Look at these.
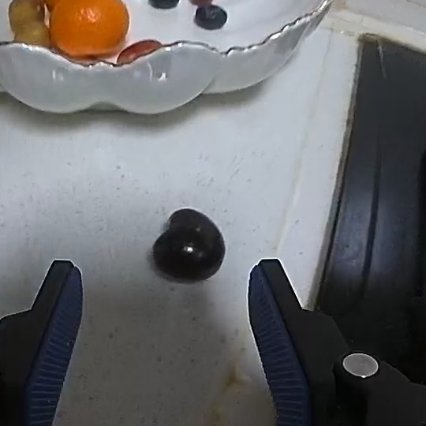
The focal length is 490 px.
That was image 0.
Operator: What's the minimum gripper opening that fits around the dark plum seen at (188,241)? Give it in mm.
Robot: 26
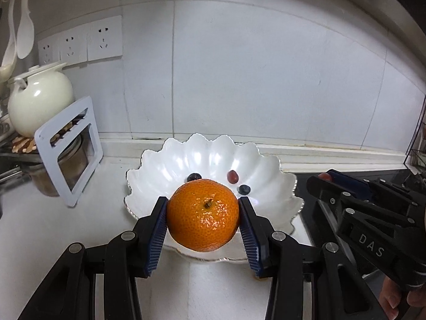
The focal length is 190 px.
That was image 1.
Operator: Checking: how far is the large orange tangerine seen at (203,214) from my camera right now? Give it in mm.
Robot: 94
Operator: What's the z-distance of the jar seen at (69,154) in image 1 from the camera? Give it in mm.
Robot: 294
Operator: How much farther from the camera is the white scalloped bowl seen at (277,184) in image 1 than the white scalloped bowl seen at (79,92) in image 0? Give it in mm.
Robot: 116
